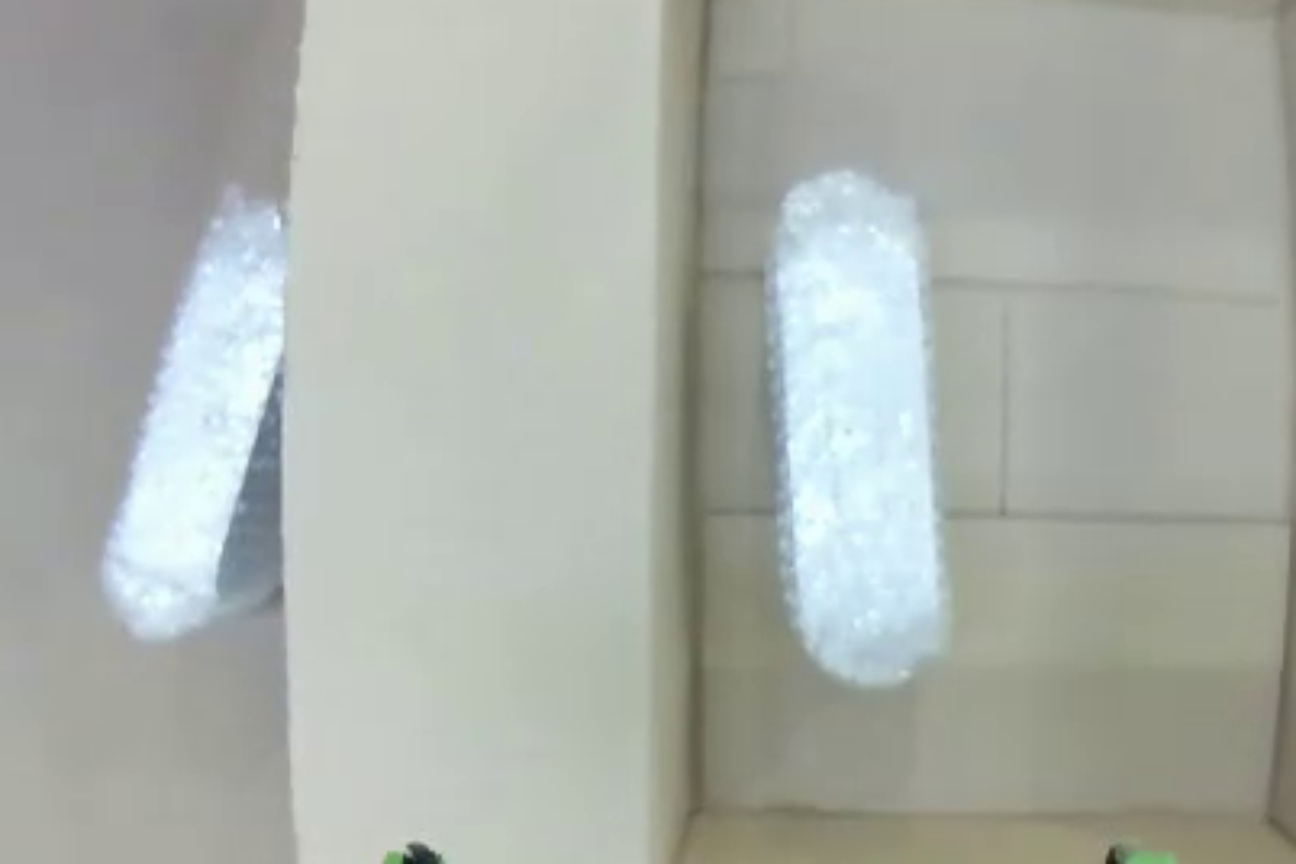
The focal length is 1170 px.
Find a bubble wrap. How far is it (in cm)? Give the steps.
Position in the image: (852, 385)
Opposite edges: (838, 175), (871, 684)
Apparent size = √((871 - 838)² + (684 - 175)²) = 510 px
Actual size ≈ 17.1 cm
Depth = focal length · actual size / apparent size = 1170 · 17.1 / 510 = 39.2 cm
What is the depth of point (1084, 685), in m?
0.456
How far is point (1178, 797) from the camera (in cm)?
45.7
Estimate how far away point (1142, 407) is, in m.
0.445
